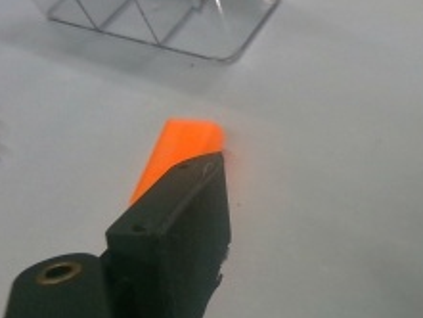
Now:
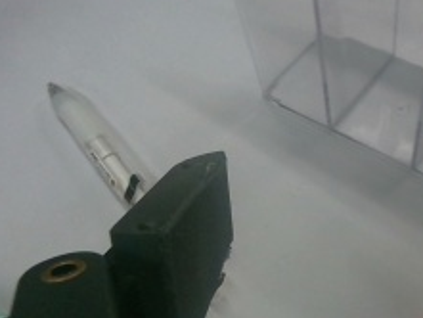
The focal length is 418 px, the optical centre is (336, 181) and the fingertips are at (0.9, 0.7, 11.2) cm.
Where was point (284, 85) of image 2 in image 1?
[63, 7]
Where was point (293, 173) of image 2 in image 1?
[67, 67]
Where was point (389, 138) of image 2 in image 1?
[146, 30]
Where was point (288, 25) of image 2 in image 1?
out of view
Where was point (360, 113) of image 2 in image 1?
[125, 17]
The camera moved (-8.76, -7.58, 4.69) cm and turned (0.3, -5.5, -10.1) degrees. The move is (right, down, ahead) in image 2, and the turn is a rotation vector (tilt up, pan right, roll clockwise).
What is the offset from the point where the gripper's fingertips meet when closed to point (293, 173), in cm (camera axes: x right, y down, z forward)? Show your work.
In image 1: (67, 67)
Lens distortion: small
Without the rotation = (67, 67) rotated by (-0.3, 5.5, 10.1) degrees = (143, 36)
Shift in x = 143 - 293 = -150 px
Pixels from centre = 143 - 336 = -193 px
Depth = (focal length × move right - pixels from centre × move ahead) / shift = (418 × (-8.76) - (-193) × 4.69) / (-150) = (-3661.68 - (-905.17)) / (-150) = -2756.51 / (-150) = 18.4 cm
Right of the camera = (x - centre x) × depth / focal length = (293 - 336) × 18.4 / 418 = -1.9 cm
Down from the camera = (y - centre y) × depth / focal length = (173 - 181) × 18.4 / 418 = -0.4 cm
From the fingertips = (right, down, depth) - fingertips = (-1.9, -0.4, 18.4) - (0.9, 0.7, 11.2) = (-2.8, -1.1, 7.2) cm
Between the fingers? no
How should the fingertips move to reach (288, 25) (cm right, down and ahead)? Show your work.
In image 1: out of view, so can't triangulate
Estimated depth ≈ 14.9 cm
Right of the camera = (x - centre x) × depth / focal length = (288 - 336) × 14.9 / 418 = -1.7 cm
Down from the camera = (y - centre y) × depth / focal length = (25 - 181) × 14.9 / 418 = -5.6 cm
From the fingertips = (right, down, depth) - fingertips = (-1.7, -5.6, 14.9) - (0.9, 0.7, 11.2) = (-2.6, -6.3, 3.7) cm
Between the fingers? no
